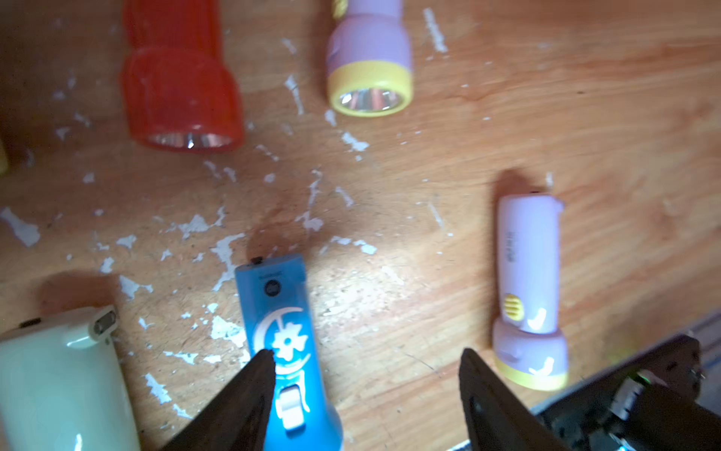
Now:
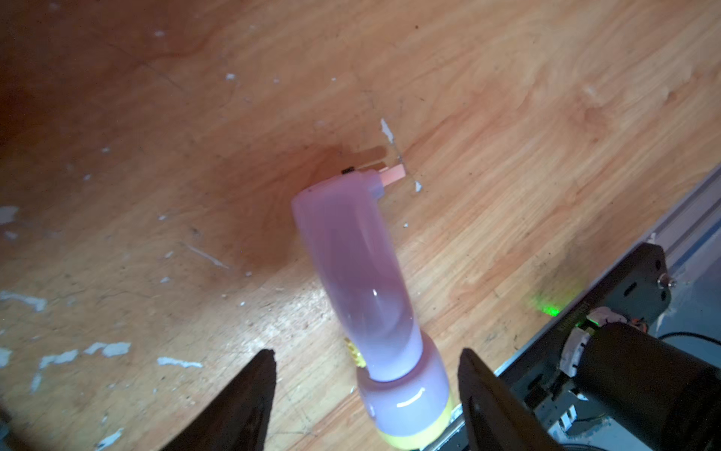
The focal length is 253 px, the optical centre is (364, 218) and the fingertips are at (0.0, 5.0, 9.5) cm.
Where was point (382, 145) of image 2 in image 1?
[545, 187]
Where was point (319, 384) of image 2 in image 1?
[457, 335]
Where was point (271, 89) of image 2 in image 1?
[502, 133]
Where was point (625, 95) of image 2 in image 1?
[688, 215]
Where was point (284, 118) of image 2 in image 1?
[502, 151]
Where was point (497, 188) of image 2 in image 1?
[599, 244]
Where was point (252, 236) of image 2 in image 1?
[460, 212]
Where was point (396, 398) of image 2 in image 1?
[539, 345]
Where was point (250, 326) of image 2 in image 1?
[437, 270]
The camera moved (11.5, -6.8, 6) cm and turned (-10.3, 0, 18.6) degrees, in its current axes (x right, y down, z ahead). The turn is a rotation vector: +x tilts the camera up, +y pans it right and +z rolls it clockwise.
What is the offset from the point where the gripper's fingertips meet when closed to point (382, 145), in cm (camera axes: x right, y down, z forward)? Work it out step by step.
Match in image 1: (545, 187)
Lens distortion: small
Corrected for the turn = (545, 187) rotated by (10.3, 0, -18.6) degrees = (528, 79)
Disparity in x = 528 - 382 = 146 px
Pixels from centre = 528 - 364 = 164 px
Depth = (focal length * move right - pixels from centre * move ahead) / disparity = (253 * 11.5 - 164 * 6) / 146 = (2909.5 - 984) / 146 = 1925.5 / 146 = 13.2 cm
Right of the camera ≈ 0.9 cm
Down from the camera ≈ -3.6 cm
Offset = (right, down, depth) - fingertips = (0.9, -3.6, 13.2) - (0.0, 5.0, 9.5) = (0.9, -8.6, 3.7) cm
Between the fingers? no
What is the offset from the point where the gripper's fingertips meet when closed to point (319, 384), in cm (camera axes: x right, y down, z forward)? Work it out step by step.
Match in image 1: (457, 335)
Lens distortion: small
Corrected for the turn = (457, 335) rotated by (10.3, 0, -18.6) degrees = (476, 251)
Disparity in x = 476 - 319 = 157 px
Pixels from centre = 476 - 364 = 112 px
Depth = (focal length * move right - pixels from centre * move ahead) / disparity = (253 * 11.5 - 112 * 6) / 157 = (2909.5 - 672) / 157 = 2237.5 / 157 = 14.3 cm
Right of the camera ≈ -2.6 cm
Down from the camera ≈ 8.8 cm
Offset = (right, down, depth) - fingertips = (-2.6, 8.8, 14.3) - (0.0, 5.0, 9.5) = (-2.6, 3.8, 4.8) cm
Between the fingers? no
